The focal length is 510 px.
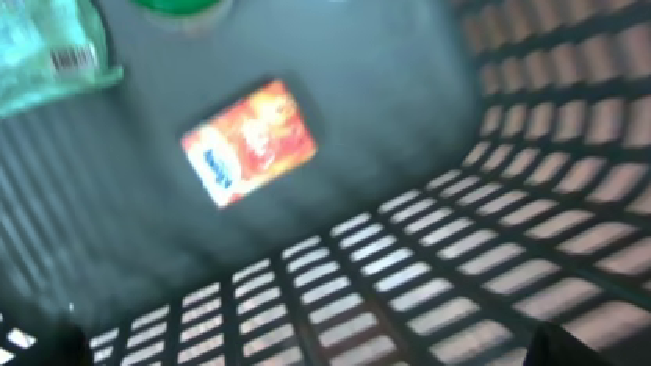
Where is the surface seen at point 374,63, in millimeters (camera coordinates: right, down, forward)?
(33, -83, 355)

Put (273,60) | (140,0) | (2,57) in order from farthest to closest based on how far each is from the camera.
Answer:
(273,60) > (2,57) > (140,0)

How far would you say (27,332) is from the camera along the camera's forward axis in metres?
0.319

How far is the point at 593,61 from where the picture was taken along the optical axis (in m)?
0.264

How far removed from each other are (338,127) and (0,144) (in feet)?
0.742

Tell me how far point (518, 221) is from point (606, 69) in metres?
0.084

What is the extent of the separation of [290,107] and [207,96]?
60 mm

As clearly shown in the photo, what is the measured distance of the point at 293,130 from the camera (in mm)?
324

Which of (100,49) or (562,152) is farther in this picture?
(100,49)

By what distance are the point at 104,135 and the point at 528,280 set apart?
0.871 feet

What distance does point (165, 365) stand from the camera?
0.259m

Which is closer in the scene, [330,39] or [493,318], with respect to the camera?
[493,318]

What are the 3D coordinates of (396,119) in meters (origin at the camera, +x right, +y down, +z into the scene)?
(0.049, -0.044, 0.362)

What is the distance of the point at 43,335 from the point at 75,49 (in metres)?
0.191

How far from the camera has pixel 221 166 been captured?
31.8 centimetres

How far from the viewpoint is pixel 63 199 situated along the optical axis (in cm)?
32.6

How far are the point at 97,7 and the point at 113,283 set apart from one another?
7.30 inches

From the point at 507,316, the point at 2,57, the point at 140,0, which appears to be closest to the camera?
the point at 507,316

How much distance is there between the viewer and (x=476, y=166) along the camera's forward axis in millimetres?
341

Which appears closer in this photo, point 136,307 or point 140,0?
point 140,0

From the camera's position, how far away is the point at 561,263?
21.4 cm

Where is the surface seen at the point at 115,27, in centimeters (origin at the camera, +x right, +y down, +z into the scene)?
(-13.8, -10.2, 31.9)

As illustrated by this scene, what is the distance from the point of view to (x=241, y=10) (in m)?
0.334
